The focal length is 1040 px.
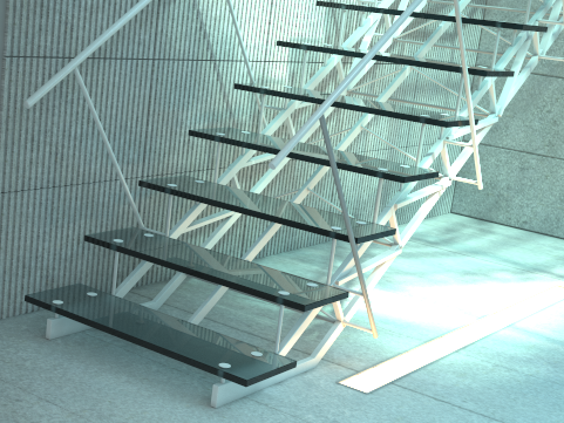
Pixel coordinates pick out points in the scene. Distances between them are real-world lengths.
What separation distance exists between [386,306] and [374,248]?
0.90 m

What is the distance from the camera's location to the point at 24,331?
3082 mm

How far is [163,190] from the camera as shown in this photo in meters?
3.34

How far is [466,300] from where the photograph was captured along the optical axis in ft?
13.4

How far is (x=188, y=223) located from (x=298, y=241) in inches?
44.5

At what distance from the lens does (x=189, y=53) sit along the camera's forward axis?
3635 millimetres

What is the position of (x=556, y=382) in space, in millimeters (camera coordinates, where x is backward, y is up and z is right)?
(-3267, -530, 845)

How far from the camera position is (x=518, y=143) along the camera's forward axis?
5553 mm

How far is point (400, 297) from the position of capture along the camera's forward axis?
400 centimetres

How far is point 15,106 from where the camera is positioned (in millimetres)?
3024

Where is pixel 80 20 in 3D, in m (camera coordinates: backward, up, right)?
(-3.16, 0.59, -0.62)

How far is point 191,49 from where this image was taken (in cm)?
364

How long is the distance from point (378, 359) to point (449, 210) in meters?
2.65

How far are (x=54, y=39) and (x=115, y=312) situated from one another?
2.75 ft

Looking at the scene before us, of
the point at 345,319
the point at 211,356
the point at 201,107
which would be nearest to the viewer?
the point at 211,356

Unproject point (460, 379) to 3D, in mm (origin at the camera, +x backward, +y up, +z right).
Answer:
(-3181, -509, 538)

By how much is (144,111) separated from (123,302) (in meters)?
0.72

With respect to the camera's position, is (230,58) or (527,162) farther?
(527,162)

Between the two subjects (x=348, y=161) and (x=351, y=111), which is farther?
(x=351, y=111)

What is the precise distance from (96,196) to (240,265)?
0.60 m

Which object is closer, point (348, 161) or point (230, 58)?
point (348, 161)

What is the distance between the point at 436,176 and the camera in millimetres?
3299

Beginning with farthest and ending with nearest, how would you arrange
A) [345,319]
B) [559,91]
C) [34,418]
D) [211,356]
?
[559,91] > [345,319] > [211,356] > [34,418]
